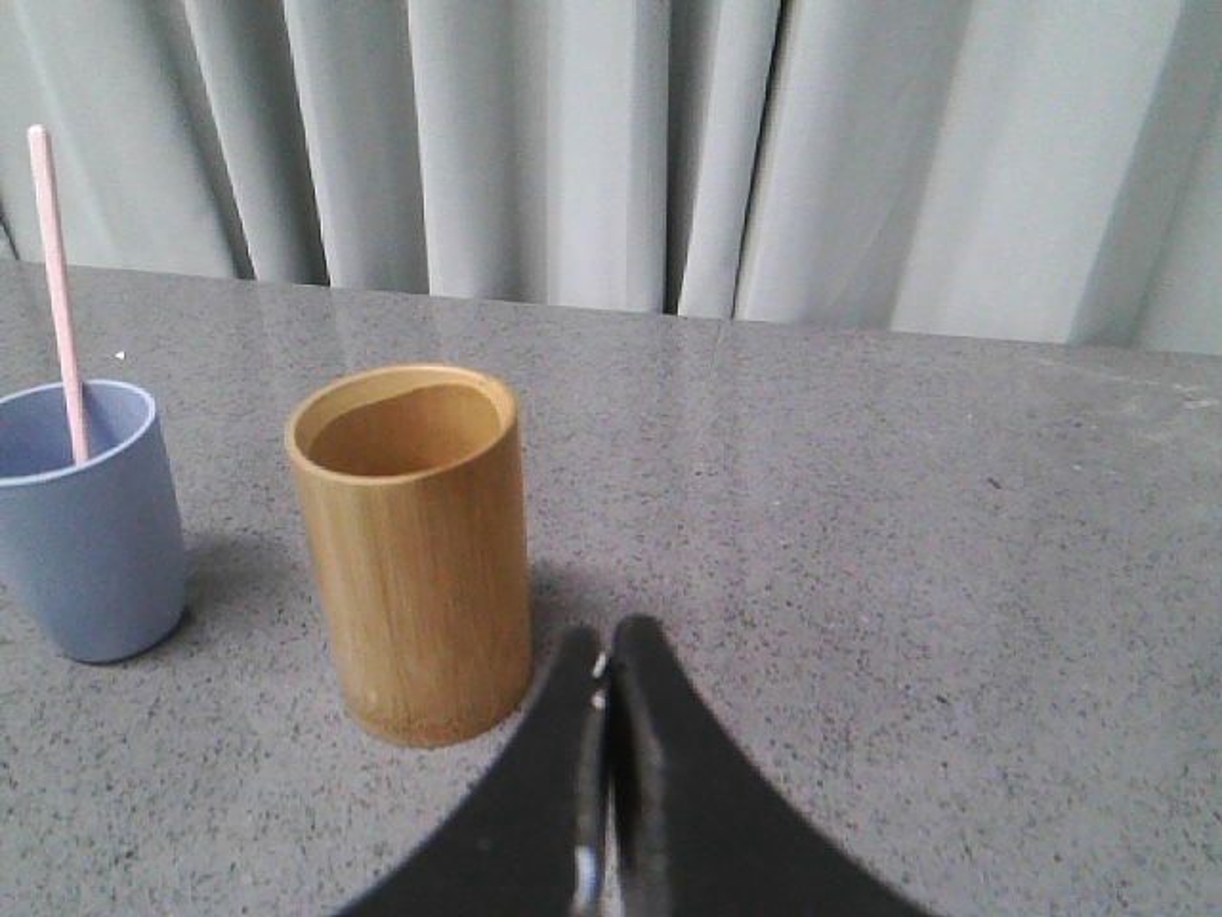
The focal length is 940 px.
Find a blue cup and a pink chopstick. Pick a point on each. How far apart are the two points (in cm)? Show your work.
Blue cup: pixel (90, 530), depth ≈ 36.1 cm
Pink chopstick: pixel (41, 142), depth ≈ 38.1 cm
Difference across the image ≈ 15.7 cm
Depth difference = 38.1 - 36.1 = 2.0 cm
Total distance = sqrt(difference across the image^2 + depth difference^2) = sqrt(15.7^2 + 2.0^2) = 15.8 cm
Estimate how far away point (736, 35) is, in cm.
59.9
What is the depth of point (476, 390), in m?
0.357
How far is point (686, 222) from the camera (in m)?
0.688
